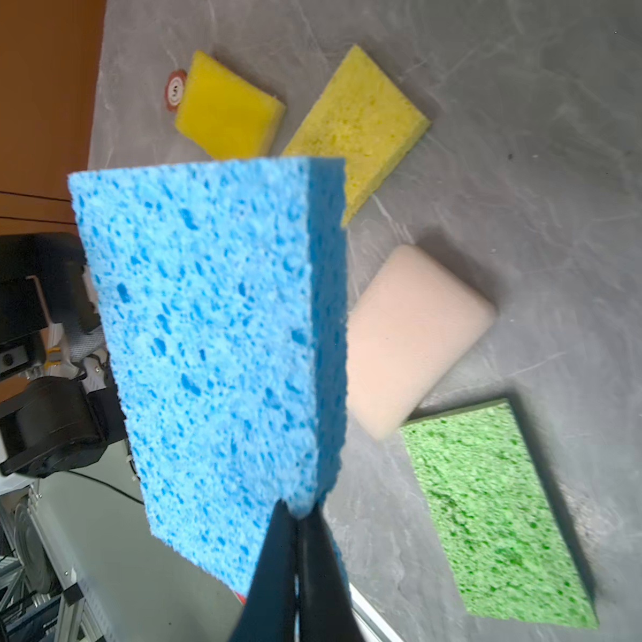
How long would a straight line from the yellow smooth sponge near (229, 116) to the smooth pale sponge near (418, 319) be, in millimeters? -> 231 mm
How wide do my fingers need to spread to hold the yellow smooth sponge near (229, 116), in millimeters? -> 68 mm
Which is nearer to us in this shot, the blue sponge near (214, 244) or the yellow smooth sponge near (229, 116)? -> The blue sponge
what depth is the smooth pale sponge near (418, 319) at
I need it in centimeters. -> 22.5 cm
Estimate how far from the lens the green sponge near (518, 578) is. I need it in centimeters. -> 20.9 cm
